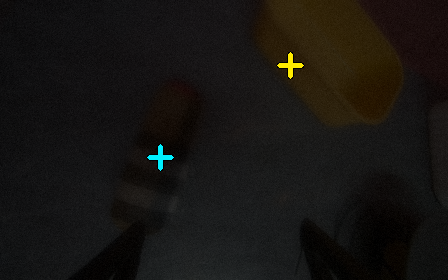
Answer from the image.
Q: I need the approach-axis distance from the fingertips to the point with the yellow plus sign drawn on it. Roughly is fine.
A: 7 inches
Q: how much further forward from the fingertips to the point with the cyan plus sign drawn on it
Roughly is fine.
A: 3 inches
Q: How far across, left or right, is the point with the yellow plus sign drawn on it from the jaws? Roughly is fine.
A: right 4 inches
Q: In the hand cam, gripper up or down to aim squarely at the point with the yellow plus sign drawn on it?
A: up
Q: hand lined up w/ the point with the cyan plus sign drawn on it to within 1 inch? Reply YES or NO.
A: NO
